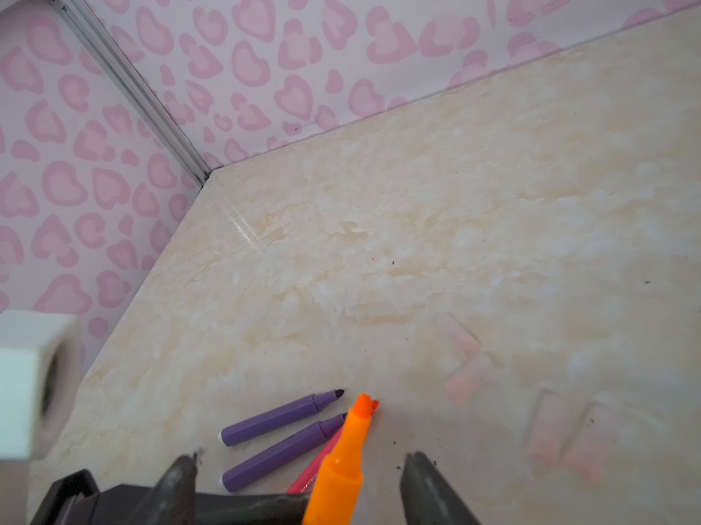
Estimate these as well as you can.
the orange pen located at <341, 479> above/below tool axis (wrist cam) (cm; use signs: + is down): 3
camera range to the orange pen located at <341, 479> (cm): 12
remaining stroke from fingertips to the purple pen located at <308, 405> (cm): 16
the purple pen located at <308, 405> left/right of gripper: right
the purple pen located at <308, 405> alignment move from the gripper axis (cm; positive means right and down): [1, 14]
